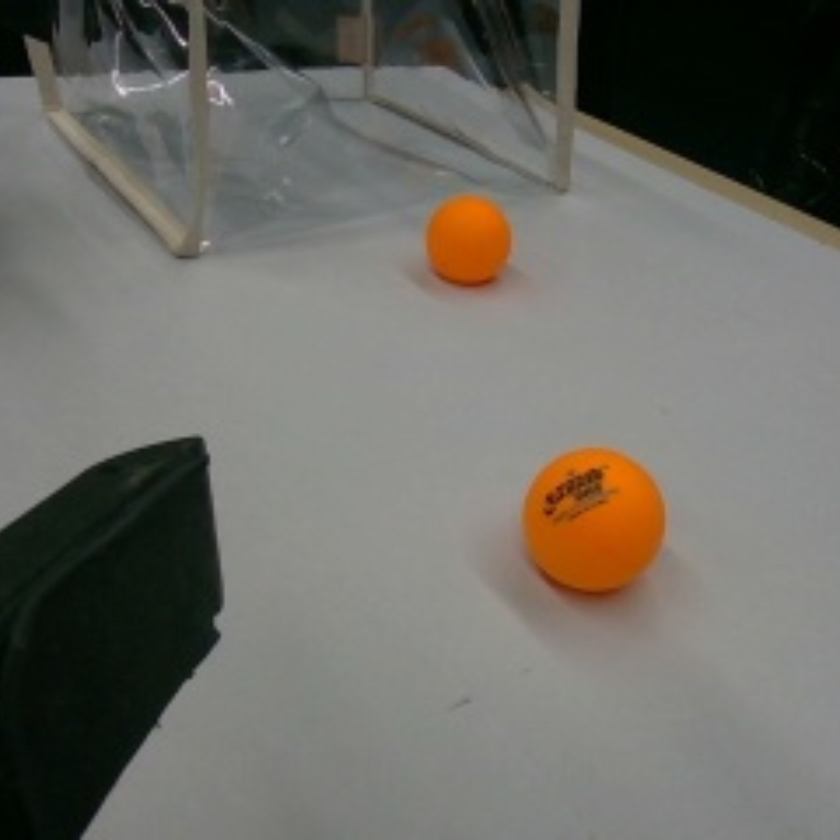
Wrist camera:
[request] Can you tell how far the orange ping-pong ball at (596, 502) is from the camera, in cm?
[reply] 20 centimeters
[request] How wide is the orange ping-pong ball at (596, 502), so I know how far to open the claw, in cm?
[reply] 4 centimeters
